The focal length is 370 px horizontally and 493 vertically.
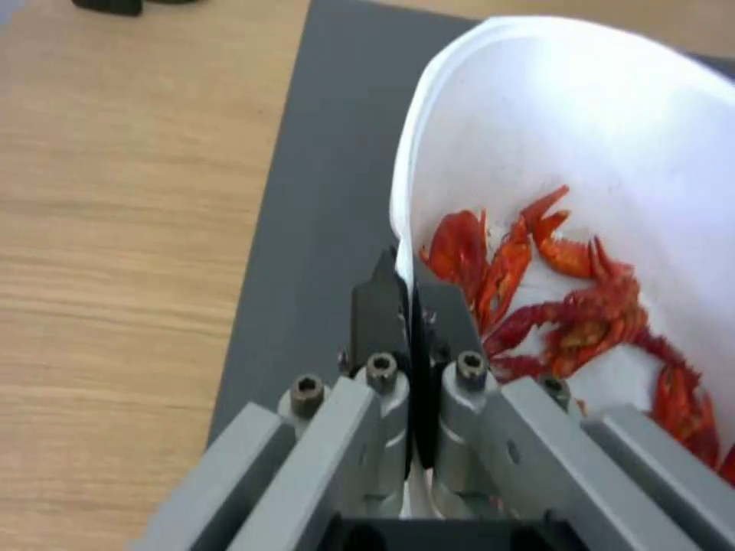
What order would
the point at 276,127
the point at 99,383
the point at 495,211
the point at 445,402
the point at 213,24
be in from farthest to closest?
the point at 213,24 > the point at 276,127 > the point at 495,211 > the point at 99,383 > the point at 445,402

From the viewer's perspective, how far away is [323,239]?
246 millimetres

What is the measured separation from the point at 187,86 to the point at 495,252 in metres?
0.262

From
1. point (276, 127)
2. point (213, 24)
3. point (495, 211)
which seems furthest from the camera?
point (213, 24)

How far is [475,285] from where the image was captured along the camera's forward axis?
0.722ft

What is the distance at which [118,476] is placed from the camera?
0.178 metres

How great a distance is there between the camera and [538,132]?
0.710 ft

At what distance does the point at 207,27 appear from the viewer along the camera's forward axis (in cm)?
34.3

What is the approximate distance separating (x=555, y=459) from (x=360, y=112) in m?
0.269

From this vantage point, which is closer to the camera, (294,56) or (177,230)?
(177,230)

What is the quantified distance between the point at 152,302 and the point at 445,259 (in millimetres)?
173

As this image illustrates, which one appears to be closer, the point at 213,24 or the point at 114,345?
the point at 114,345

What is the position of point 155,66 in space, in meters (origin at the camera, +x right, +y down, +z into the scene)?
(-0.179, -0.134, 0.313)

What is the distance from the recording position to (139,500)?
0.572 ft

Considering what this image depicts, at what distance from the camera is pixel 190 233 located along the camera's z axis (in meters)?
0.242

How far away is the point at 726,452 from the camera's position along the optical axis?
0.196m

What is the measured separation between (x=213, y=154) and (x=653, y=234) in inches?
11.57

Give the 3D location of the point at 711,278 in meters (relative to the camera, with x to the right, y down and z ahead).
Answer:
(0.193, 0.001, 0.205)

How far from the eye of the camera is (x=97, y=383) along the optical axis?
0.196 meters

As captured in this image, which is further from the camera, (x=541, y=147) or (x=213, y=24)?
(x=213, y=24)

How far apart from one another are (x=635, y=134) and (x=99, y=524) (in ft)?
1.030

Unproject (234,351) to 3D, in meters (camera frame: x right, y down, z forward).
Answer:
(-0.074, 0.031, 0.208)
